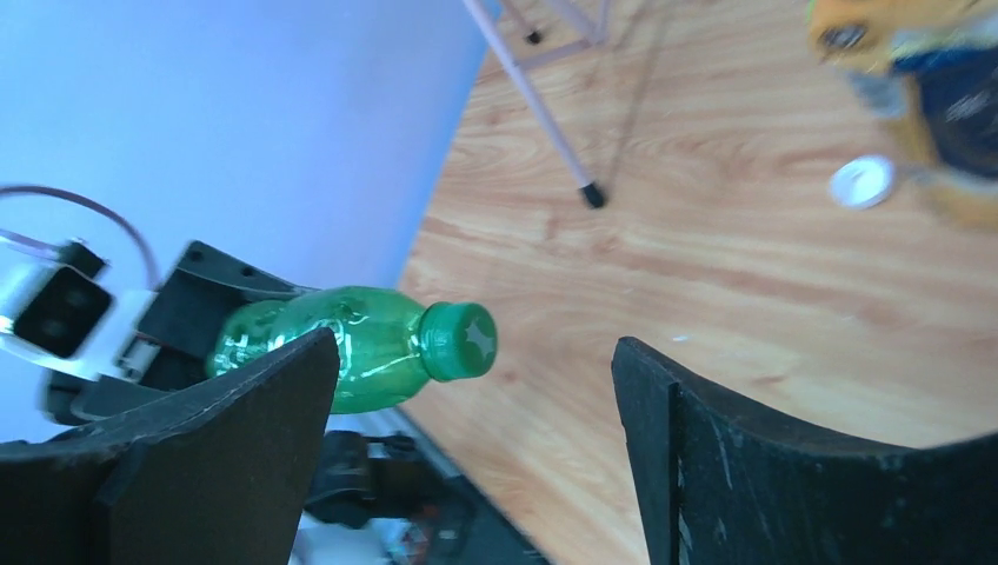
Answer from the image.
Which is nearer the right edge of the frame, the green cap at (459, 336) or the white cap at (864, 179)?
The white cap.
If someone pokes the left side of the green bottle at (410, 344) from the camera's perspective, does it slide closer or farther with respect to the white cap at (864, 179)?
Closer.
Suppose the wrist-camera picture is spun 180 degrees. Of the green bottle at (410, 344) or the white cap at (864, 179), which ends up closer to the image's top?
The green bottle.
